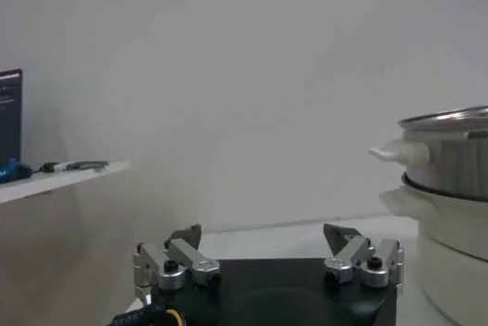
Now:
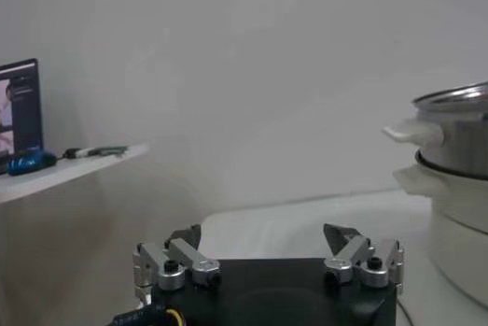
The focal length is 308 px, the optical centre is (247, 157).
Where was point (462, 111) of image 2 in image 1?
[447, 130]
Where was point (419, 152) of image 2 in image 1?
[405, 174]
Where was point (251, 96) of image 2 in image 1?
[238, 116]
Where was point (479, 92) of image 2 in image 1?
[463, 116]
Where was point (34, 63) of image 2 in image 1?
[19, 74]
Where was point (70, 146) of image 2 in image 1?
[49, 160]
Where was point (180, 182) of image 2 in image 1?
[162, 201]
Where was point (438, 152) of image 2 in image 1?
[424, 173]
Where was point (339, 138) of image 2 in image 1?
[325, 161]
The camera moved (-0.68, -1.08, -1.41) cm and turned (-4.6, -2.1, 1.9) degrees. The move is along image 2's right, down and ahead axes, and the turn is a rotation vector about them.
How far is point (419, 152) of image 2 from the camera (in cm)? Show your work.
Same point in image 1: (405, 174)
Lens distortion: small
Corrected for the turn = (405, 174) rotated by (4.6, 2.1, -1.9) degrees = (420, 144)
Shift in y = 144 - 152 = -8 px, too small to triangulate
Estimated depth ≈ 39.1 cm
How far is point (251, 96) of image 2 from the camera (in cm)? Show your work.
Same point in image 1: (238, 116)
Lens distortion: small
Corrected for the turn = (238, 116) rotated by (4.6, 2.1, -1.9) degrees = (247, 91)
Shift in y = 91 - 96 = -5 px, too small to triangulate
Estimated depth ≈ 73.1 cm
